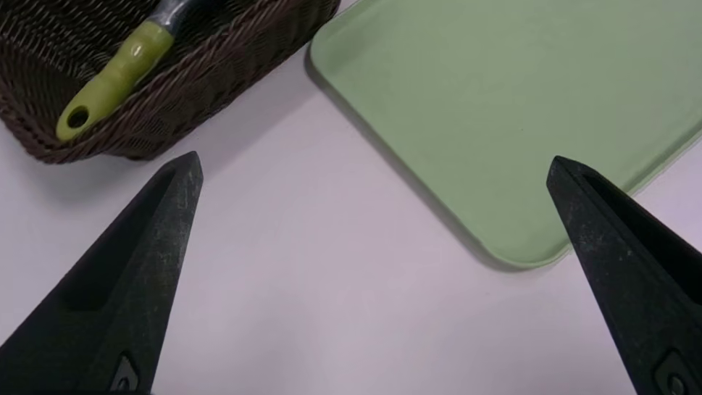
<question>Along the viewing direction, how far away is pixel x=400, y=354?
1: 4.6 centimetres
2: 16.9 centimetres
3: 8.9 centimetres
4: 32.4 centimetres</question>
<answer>4</answer>
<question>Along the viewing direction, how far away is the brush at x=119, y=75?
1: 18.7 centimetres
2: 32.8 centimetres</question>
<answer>2</answer>
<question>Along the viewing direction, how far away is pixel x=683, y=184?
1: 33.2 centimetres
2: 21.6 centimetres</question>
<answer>1</answer>
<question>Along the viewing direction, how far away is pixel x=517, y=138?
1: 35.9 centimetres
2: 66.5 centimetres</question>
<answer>1</answer>
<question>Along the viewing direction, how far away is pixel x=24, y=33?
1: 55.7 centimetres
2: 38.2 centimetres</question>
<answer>2</answer>
